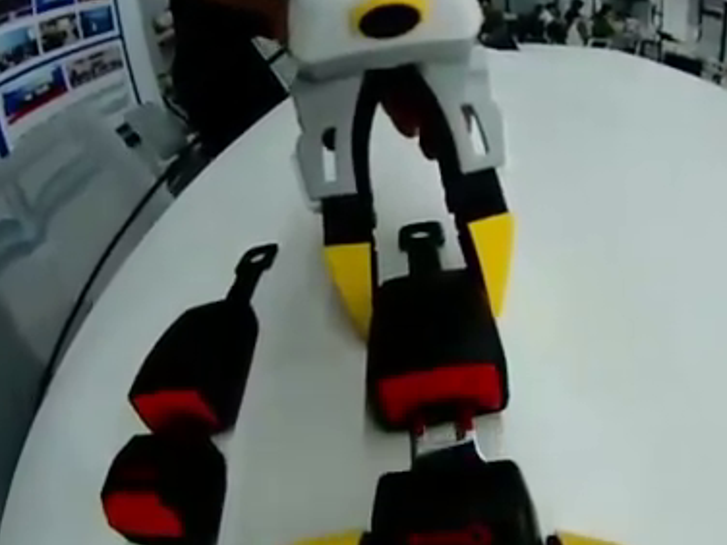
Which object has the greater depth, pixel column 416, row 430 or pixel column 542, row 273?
pixel column 542, row 273
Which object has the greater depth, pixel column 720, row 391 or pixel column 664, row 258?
pixel column 664, row 258
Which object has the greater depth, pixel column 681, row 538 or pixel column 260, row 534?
pixel column 260, row 534
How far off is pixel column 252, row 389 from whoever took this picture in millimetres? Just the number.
187
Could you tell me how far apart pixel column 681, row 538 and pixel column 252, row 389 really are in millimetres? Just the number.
193
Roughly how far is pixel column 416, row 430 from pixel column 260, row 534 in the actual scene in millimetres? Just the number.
73
